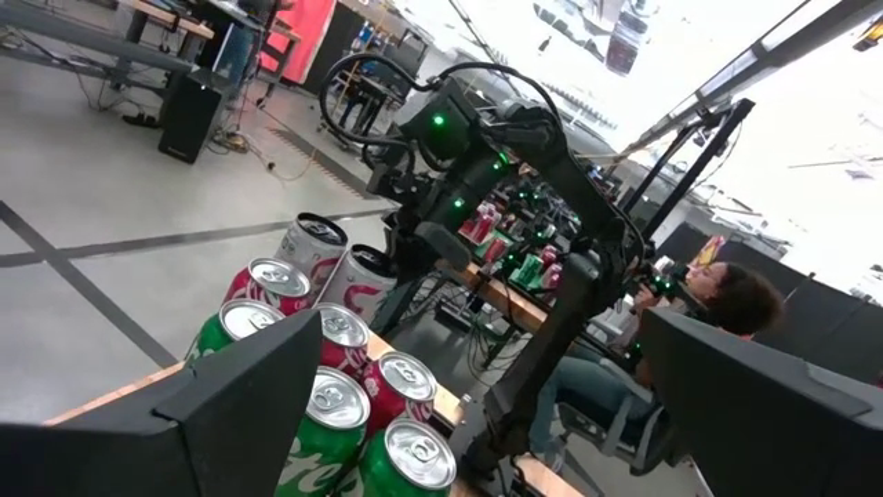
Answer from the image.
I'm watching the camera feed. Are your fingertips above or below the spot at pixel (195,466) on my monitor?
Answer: above
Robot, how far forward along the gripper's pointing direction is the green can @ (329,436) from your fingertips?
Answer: 0.119m
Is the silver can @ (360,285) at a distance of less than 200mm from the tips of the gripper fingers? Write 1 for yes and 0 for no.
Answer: 0
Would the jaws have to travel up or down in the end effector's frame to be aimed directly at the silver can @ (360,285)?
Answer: down
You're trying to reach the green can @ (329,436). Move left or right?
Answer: left
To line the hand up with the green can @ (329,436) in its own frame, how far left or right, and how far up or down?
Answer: 0.081m left, then 0.142m down
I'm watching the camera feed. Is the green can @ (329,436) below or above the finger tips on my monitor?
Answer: below
